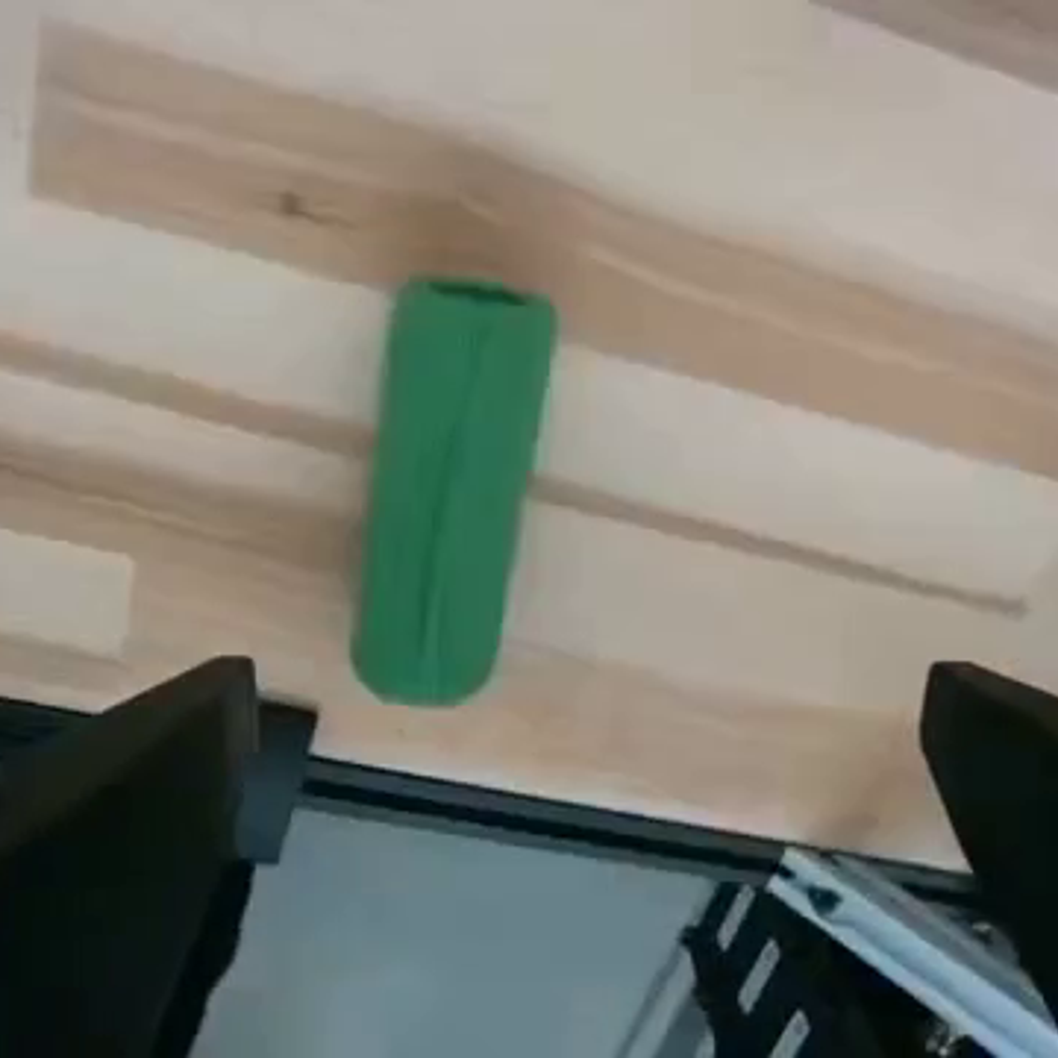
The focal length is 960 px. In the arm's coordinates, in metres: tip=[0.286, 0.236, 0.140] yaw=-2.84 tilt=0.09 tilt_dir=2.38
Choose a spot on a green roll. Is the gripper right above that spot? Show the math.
Green roll: at (474, 327)
Where the gripper would land: (528, 396)
Error right in the picture ≈ -0.012 m
Error up in the picture ≈ 0.016 m
Picture right, in the arm's axes = (cos(yaw), sin(yaw)) = (cos(-2.84), sin(-2.84)) = (-0.955, -0.297)
Picture up, in the arm's axes = (-sin(yaw), cos(yaw)) = (0.297, -0.955)
Move = error right × picture right + error up × picture up = -0.012 × (-0.955, -0.297) + 0.016 × (0.297, -0.955) = (0.016, -0.012) m
New position = tip + move = (0.286, 0.236) + (0.016, -0.012) = (0.302, 0.224) m
Distance to move = √(0.016² + (-0.012)²) = 0.02000 m
Lined up (within 0.02 m)? 0.02000 ≥ 0.02, so no
